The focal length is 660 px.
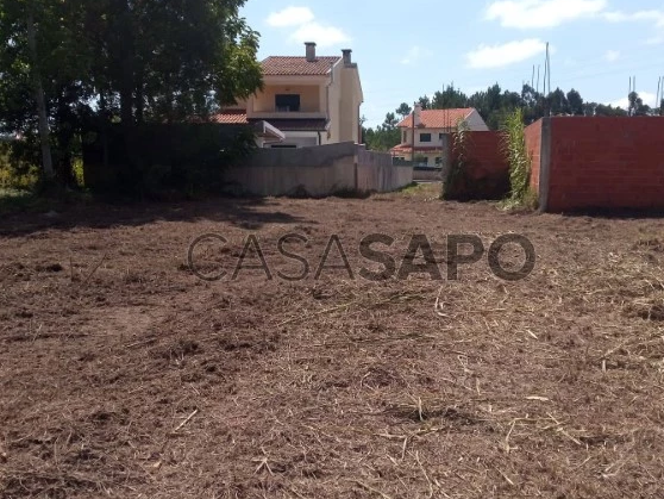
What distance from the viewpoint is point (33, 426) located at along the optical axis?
319 cm

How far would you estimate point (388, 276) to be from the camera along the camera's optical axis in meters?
6.55

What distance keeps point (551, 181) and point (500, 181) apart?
462 centimetres

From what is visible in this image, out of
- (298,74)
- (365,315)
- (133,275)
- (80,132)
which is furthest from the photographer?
(298,74)

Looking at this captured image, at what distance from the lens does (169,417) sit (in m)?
3.34

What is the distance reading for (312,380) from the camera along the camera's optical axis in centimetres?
382

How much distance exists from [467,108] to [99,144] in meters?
52.4

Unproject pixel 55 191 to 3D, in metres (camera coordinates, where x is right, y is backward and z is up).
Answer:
(-6.20, -15.16, 1.31)

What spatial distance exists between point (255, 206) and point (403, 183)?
1610 centimetres

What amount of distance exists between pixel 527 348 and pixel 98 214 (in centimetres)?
1053

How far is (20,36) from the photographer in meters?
15.1

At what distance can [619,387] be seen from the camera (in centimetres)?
368

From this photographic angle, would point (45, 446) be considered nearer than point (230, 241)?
Yes

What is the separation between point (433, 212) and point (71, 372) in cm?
1156

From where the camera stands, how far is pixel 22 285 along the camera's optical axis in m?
6.31

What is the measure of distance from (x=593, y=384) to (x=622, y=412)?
40cm

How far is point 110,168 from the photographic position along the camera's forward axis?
1749 cm

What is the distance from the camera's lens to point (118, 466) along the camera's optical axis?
286cm

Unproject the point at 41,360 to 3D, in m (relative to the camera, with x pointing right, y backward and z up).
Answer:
(-1.81, -4.21, -0.69)

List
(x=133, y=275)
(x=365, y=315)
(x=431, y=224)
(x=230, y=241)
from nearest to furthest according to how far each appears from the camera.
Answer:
(x=365, y=315) < (x=133, y=275) < (x=230, y=241) < (x=431, y=224)

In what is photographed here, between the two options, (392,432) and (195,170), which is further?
(195,170)

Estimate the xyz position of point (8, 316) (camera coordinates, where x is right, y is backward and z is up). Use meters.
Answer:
(-2.50, -5.25, -0.52)
